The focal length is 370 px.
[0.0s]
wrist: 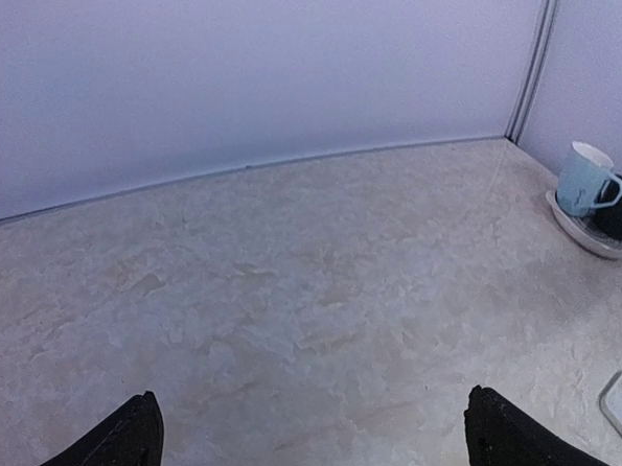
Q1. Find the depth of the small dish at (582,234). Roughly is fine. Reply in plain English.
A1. It's about 0.49 m away.

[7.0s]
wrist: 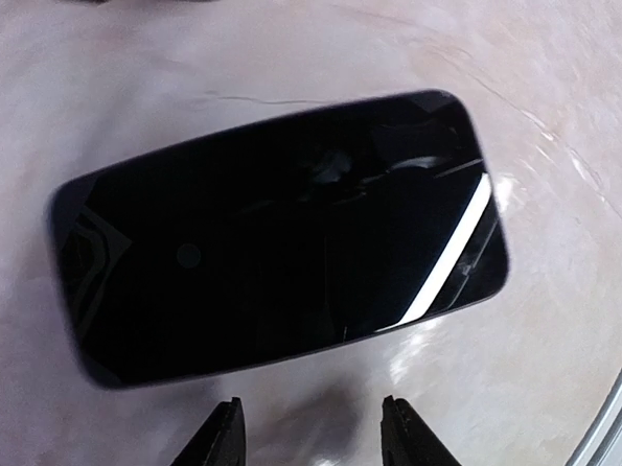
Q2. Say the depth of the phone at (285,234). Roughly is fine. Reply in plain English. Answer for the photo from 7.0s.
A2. Looks like 0.11 m.

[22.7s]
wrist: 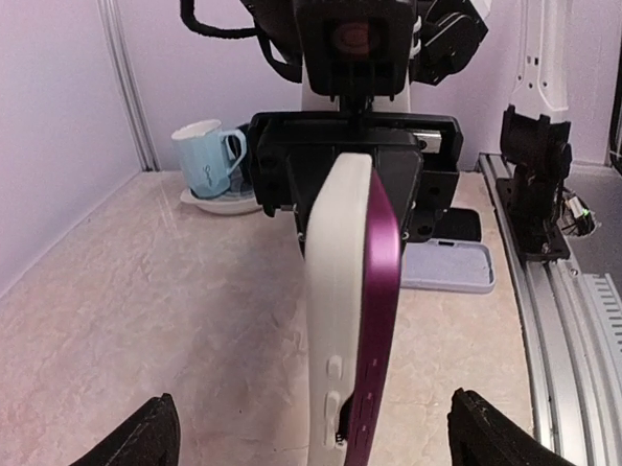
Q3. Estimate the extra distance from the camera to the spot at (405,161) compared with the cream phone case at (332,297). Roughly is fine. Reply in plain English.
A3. 0.07 m more distance.

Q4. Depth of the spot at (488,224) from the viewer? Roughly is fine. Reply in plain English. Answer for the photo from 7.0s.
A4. 0.11 m from the camera.

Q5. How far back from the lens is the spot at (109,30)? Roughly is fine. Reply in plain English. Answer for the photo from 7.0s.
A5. About 0.12 m from the camera.

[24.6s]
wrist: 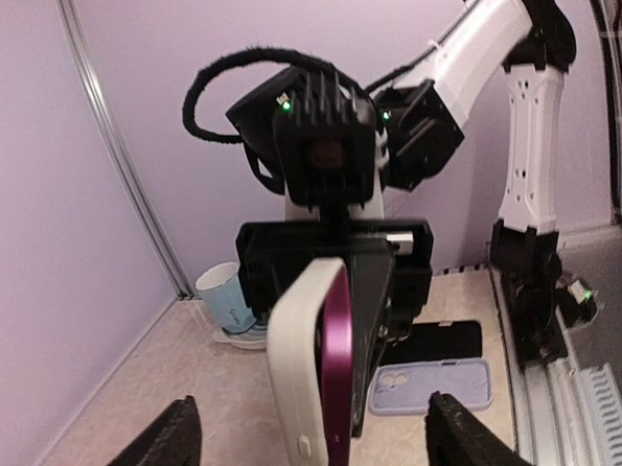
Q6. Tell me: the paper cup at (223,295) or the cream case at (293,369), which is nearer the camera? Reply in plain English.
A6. The cream case is closer.

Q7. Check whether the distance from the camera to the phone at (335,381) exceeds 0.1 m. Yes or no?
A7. no

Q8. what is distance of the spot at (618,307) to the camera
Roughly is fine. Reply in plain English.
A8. Roughly 0.39 m from the viewpoint.

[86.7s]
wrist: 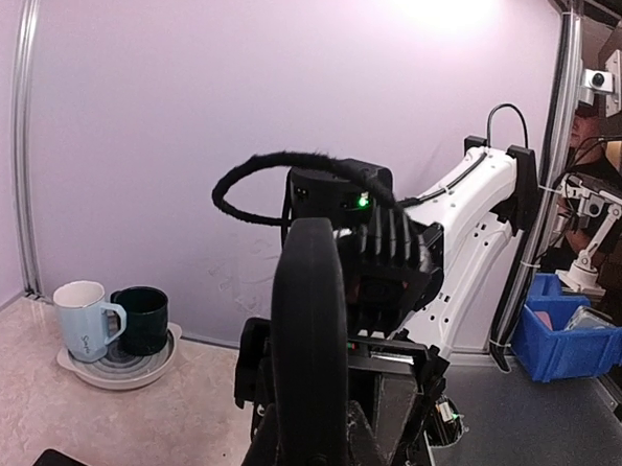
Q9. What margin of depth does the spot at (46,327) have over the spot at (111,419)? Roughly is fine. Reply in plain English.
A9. Estimated 0.14 m.

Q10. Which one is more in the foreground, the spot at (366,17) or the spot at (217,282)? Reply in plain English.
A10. The spot at (366,17), by the look of it.

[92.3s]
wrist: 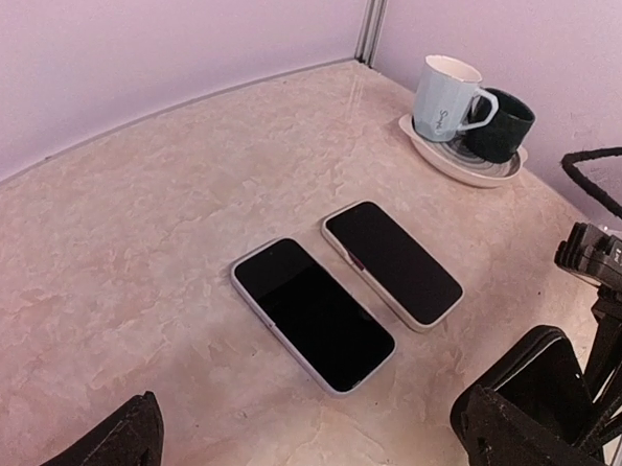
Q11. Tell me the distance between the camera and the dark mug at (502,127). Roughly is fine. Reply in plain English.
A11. Its depth is about 0.45 m.

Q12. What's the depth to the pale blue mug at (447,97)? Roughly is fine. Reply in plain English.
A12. It's 0.44 m away.

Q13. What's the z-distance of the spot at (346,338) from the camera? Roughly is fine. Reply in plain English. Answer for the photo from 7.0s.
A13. I'd estimate 0.11 m.

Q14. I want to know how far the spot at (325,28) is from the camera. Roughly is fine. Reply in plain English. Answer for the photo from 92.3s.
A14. It's about 0.64 m away.

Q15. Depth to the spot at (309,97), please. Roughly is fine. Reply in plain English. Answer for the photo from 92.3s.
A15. Somewhere near 0.57 m.

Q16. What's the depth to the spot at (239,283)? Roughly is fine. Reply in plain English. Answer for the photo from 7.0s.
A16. The spot at (239,283) sits about 0.11 m away.

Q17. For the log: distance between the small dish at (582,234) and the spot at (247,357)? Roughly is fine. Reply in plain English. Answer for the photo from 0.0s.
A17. approx 0.54 m

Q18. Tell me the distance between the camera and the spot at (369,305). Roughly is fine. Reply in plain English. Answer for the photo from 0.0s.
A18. About 0.40 m.

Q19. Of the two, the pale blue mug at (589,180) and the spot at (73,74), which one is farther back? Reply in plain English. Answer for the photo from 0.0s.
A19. the pale blue mug at (589,180)

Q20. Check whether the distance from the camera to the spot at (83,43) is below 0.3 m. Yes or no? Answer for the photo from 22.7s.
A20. no

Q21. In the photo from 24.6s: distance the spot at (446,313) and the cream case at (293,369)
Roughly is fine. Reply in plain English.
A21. Just about 0.51 m.

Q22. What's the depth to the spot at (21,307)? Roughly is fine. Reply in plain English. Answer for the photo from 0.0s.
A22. The depth is 0.34 m.

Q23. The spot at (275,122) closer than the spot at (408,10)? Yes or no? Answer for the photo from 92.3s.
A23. yes

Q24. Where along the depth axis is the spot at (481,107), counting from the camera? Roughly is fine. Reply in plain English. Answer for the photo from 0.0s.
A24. Roughly 0.71 m from the viewpoint.

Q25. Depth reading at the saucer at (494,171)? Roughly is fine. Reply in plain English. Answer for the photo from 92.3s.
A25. Depth: 0.49 m.

